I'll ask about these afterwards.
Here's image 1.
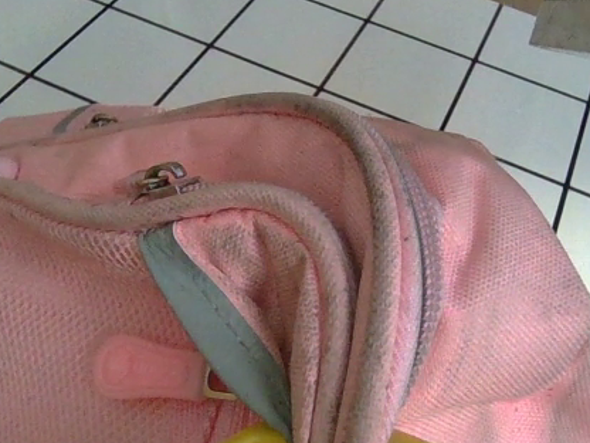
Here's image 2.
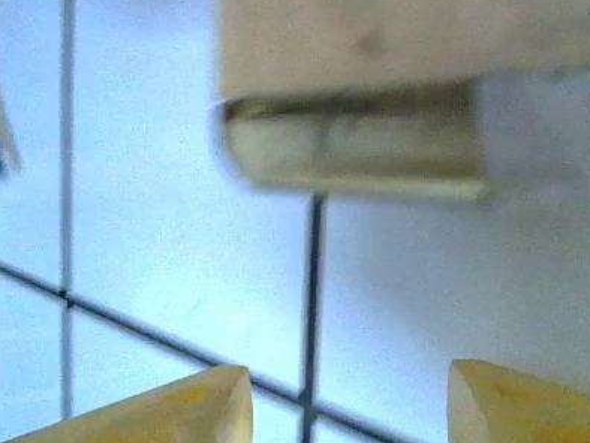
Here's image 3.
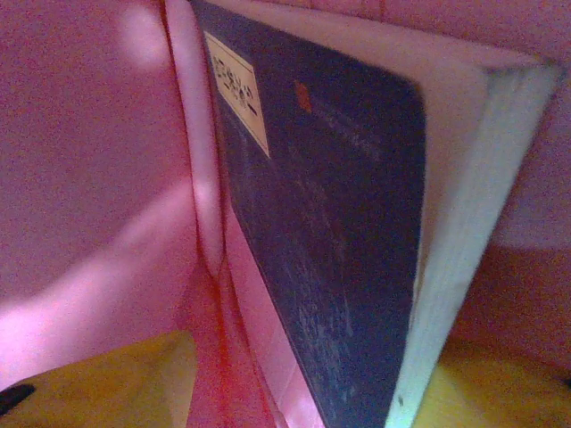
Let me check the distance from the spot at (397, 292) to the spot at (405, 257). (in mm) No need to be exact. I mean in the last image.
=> around 9 millimeters
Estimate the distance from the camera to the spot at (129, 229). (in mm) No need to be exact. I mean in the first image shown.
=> around 106 millimeters
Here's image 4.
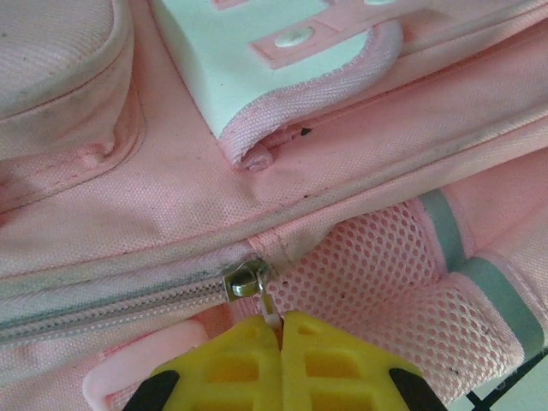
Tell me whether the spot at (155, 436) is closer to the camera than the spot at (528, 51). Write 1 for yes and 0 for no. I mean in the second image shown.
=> 0
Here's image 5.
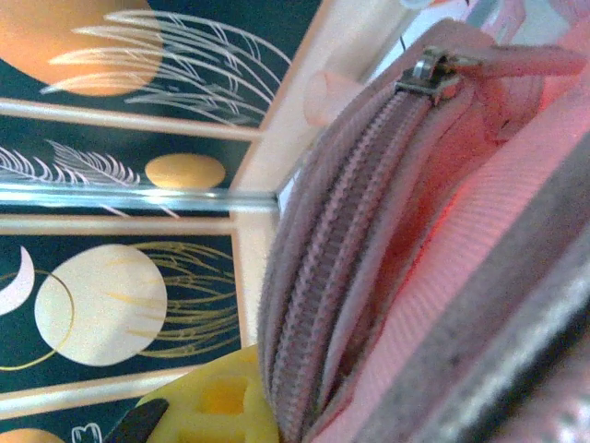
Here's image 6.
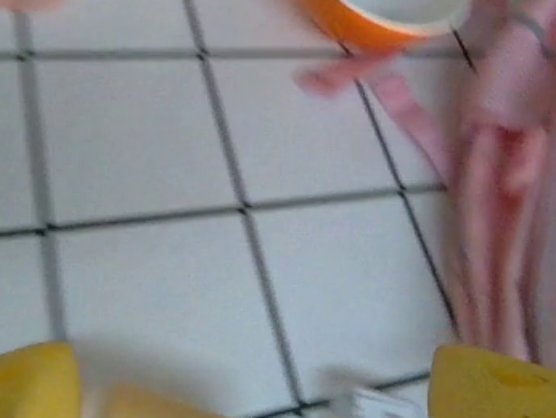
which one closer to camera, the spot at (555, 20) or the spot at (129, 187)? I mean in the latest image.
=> the spot at (129, 187)
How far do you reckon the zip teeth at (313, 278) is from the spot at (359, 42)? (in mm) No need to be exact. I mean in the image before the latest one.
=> around 571 millimeters
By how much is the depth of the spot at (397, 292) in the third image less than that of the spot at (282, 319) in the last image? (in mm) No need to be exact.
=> 249 millimeters
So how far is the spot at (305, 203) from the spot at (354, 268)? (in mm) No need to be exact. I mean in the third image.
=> around 25 millimeters
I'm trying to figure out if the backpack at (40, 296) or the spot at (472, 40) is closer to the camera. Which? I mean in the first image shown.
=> the backpack at (40, 296)
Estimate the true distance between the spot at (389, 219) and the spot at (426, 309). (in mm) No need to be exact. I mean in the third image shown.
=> around 16 millimeters
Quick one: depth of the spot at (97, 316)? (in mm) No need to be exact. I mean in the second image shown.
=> around 181 millimeters
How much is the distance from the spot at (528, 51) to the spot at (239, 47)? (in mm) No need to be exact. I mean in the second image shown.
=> around 33 millimeters
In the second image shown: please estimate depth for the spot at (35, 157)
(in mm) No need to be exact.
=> around 197 millimeters
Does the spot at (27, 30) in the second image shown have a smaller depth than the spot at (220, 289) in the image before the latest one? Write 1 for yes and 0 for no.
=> 1
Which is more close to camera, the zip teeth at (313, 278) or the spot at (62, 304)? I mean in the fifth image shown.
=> the zip teeth at (313, 278)
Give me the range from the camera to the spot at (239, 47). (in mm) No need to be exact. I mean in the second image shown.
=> around 65 millimeters
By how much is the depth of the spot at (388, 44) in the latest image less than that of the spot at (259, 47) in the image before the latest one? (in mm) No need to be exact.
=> 170 millimeters
